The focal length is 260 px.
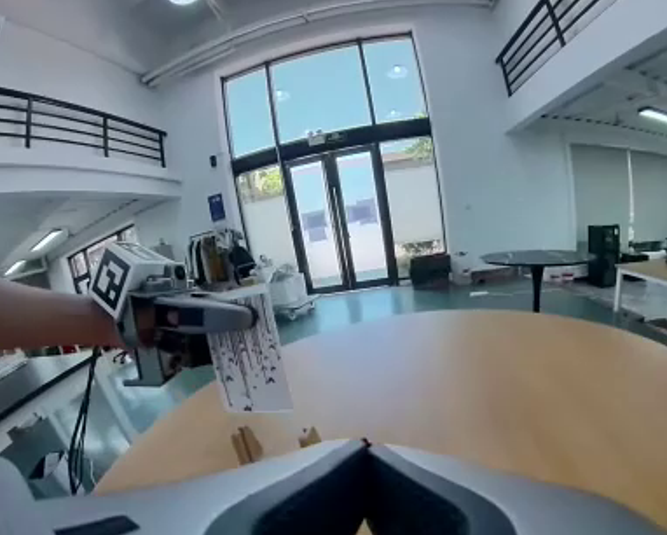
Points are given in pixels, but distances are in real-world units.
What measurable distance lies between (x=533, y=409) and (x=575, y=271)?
484.5 centimetres

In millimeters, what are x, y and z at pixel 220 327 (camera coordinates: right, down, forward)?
(-110, 55, 246)

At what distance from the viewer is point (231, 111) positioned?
4407 millimetres

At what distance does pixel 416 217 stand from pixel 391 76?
234.9cm

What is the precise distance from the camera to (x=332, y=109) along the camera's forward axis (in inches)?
162.06

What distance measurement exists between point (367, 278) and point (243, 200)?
2533 millimetres

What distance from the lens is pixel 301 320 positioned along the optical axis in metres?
3.41

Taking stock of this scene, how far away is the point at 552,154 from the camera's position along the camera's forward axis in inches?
129.44

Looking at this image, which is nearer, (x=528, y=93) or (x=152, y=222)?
(x=528, y=93)

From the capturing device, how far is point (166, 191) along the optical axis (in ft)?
13.90

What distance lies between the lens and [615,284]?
2873 mm

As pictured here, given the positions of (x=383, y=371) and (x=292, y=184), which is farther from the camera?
(x=292, y=184)

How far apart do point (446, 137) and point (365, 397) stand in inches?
167.10

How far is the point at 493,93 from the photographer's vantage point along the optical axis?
10.994 ft

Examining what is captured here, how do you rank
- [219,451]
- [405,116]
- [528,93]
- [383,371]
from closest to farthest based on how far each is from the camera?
[219,451] < [383,371] < [528,93] < [405,116]

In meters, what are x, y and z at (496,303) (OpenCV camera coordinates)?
(1.867, 0.363, 2.657)

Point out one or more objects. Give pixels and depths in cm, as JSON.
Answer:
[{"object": "thin white printed card", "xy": [245, 357], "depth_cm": 26.8}]

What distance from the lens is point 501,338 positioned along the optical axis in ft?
1.39
